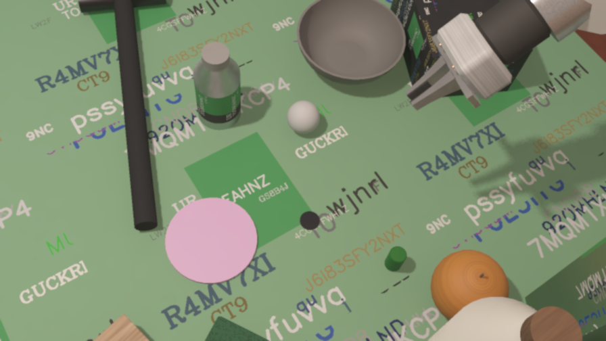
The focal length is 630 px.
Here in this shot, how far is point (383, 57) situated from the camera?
2.696 feet

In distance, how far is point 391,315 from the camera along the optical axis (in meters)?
0.678

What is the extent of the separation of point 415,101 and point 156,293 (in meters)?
0.336

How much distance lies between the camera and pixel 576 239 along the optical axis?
73.6 cm

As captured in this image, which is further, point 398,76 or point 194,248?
point 398,76

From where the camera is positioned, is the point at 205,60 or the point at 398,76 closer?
the point at 205,60

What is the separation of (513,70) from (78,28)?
0.558 meters

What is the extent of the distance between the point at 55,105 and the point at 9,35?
0.419 ft

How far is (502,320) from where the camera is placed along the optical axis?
0.403 m

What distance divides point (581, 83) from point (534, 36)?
0.377 meters

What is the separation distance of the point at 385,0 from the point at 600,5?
16.79 inches

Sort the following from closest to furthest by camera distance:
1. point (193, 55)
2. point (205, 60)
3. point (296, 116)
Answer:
1. point (205, 60)
2. point (296, 116)
3. point (193, 55)

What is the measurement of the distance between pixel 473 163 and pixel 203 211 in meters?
0.330

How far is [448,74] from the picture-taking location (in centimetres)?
54.8

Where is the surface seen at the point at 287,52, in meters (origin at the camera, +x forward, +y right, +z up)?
(0.831, -0.021, 0.155)

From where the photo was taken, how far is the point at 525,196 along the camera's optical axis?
0.758 metres

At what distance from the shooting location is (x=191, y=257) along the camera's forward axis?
68.6cm

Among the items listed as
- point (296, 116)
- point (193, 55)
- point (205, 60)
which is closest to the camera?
point (205, 60)

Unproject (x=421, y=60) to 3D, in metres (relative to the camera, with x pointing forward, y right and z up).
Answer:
(0.774, 0.145, 0.134)

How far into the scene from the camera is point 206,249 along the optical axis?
0.692 m

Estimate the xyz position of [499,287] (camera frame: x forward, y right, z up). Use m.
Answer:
(0.630, 0.195, -0.117)

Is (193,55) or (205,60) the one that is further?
(193,55)

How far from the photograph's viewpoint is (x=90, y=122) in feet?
2.492
